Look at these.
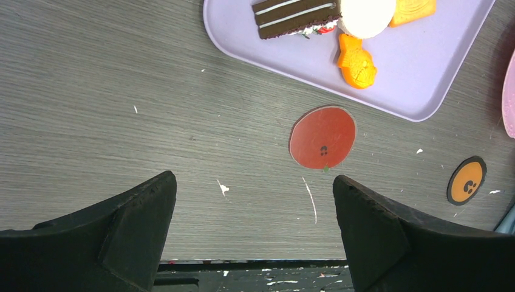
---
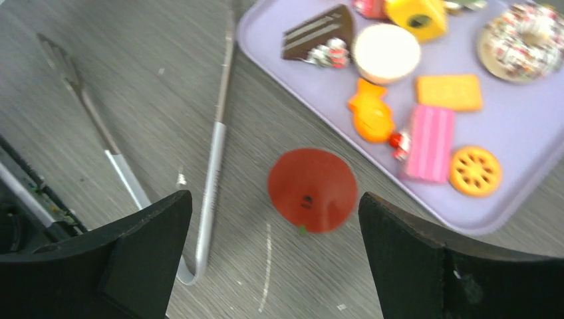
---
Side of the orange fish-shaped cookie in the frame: right.
